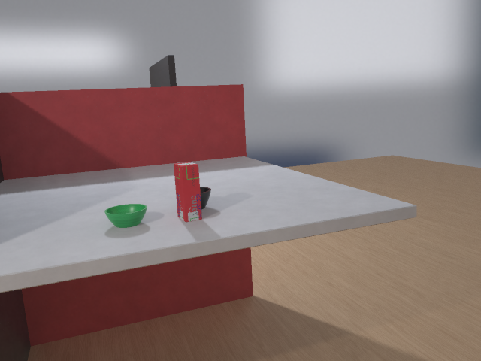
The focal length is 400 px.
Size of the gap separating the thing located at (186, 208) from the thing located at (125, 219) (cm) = 6.7
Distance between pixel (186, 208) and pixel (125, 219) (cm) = 13.0
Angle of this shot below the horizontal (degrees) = 11
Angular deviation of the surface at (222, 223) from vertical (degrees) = 90
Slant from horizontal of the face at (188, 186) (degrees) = 90
